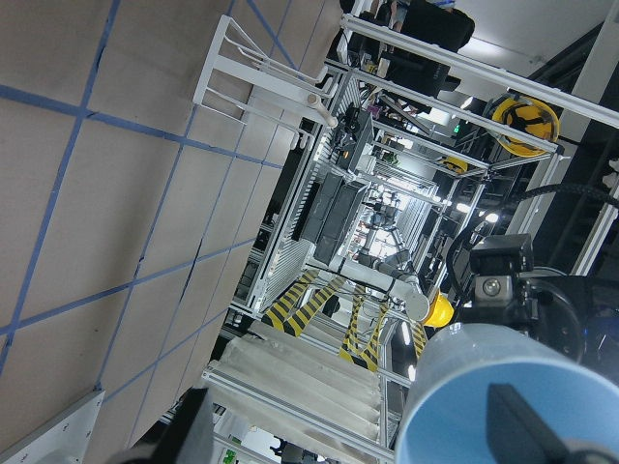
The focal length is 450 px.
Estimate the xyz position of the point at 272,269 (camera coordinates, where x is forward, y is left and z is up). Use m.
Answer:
(1.979, 0.176, -0.156)

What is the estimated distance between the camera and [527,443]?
11.7 centimetres

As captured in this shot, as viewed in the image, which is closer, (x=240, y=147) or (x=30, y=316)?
(x=30, y=316)

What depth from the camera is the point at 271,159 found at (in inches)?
47.71

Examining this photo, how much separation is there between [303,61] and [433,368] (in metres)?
1.061

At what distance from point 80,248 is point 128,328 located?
0.272 metres

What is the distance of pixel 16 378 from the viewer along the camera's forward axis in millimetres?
523

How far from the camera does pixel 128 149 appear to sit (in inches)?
21.87

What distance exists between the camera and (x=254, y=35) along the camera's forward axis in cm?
78.0

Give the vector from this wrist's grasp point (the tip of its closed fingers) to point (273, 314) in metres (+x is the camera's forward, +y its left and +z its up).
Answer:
(1.966, 0.197, -0.326)

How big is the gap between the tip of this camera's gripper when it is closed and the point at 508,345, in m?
0.076

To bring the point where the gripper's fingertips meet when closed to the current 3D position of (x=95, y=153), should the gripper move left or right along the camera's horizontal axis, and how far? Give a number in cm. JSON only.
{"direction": "left", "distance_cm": 25.2}

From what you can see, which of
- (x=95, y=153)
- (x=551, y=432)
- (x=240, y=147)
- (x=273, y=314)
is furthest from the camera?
(x=273, y=314)

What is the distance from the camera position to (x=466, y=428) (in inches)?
7.23

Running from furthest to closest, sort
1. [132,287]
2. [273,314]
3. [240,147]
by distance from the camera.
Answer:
[273,314]
[240,147]
[132,287]

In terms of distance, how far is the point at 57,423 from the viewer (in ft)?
2.106

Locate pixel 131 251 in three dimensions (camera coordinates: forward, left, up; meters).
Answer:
(0.669, 0.270, -0.027)

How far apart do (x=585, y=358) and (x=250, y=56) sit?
0.675m

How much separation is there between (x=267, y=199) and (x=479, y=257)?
3.684 ft

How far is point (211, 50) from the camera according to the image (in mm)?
645

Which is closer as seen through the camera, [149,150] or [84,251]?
[84,251]

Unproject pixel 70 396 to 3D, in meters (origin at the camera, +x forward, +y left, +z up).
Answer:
(0.667, 0.361, -0.243)

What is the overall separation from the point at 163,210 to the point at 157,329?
30.9 centimetres

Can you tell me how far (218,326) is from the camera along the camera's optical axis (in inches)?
55.17

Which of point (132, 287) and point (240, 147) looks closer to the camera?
point (132, 287)

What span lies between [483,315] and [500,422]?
5.26 inches

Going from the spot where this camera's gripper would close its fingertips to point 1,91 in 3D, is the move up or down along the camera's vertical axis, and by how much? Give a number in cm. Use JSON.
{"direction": "up", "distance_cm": 17.1}
